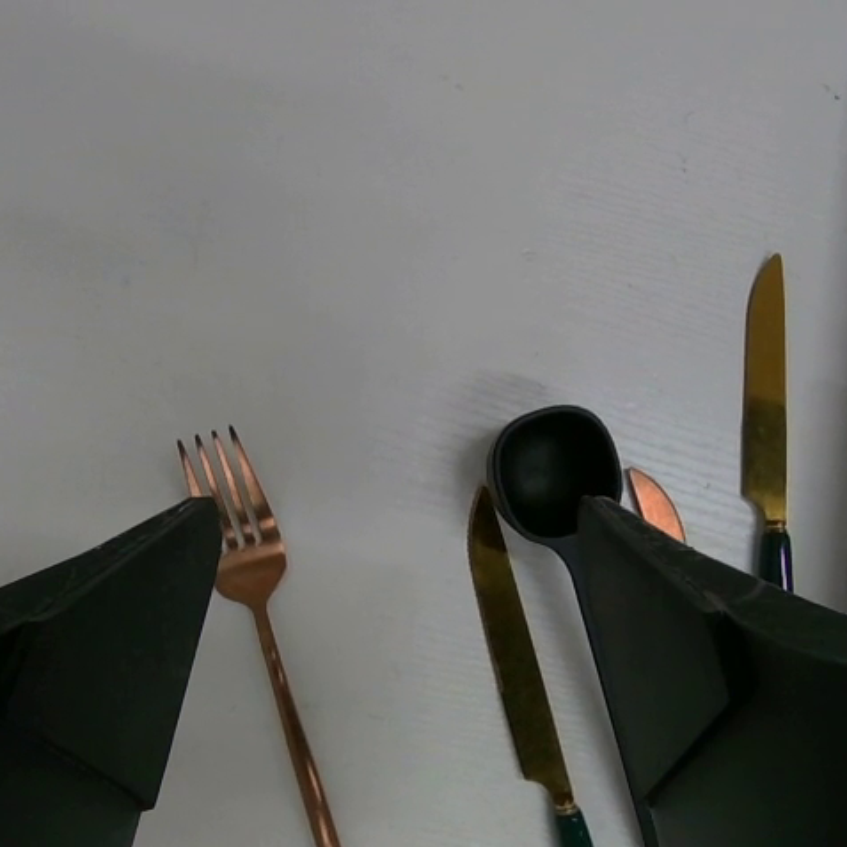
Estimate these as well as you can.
(1) To reach the gold fork @ (251, 567), does the gold utensil @ (654, 505) need to go left or right, judging by the image?
Solution: left
(2) What horizontal direction, left or right, takes the gold knife @ (496, 590) to the gold utensil @ (654, 505) in this picture?
Solution: right
(3) Would advancing the gripper 2cm along its pointing direction leave the fingertips short of the point level with the gold fork @ (251, 567)?
Solution: Yes
